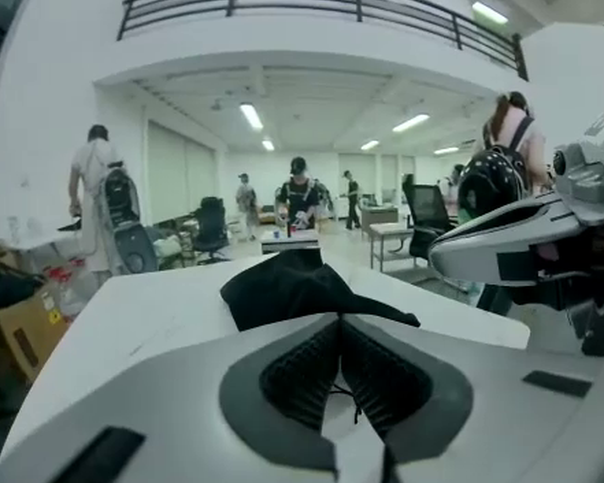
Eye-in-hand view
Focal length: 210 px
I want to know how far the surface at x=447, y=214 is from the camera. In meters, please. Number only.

1.58

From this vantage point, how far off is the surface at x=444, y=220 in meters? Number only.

1.55

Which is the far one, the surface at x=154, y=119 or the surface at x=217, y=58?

surface at x=154, y=119

